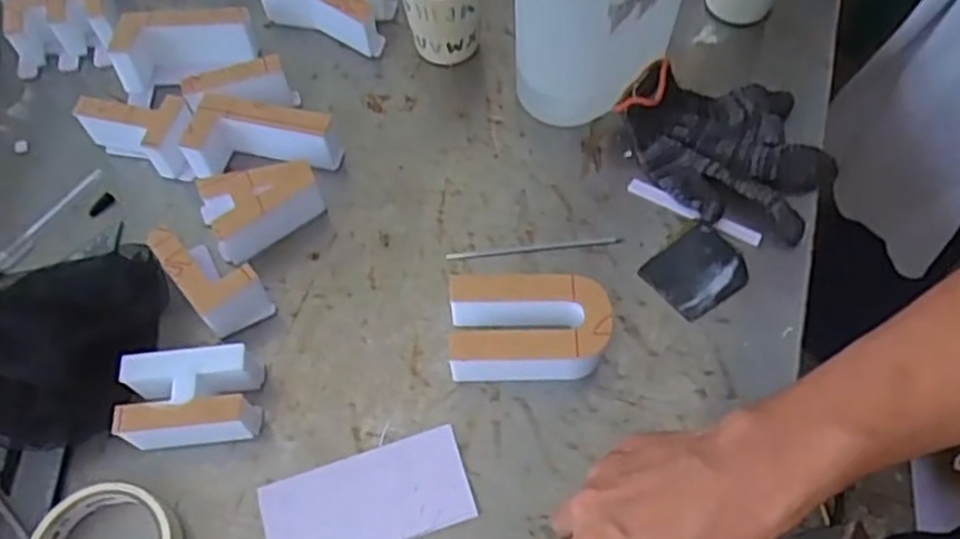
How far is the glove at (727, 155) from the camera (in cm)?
61.3
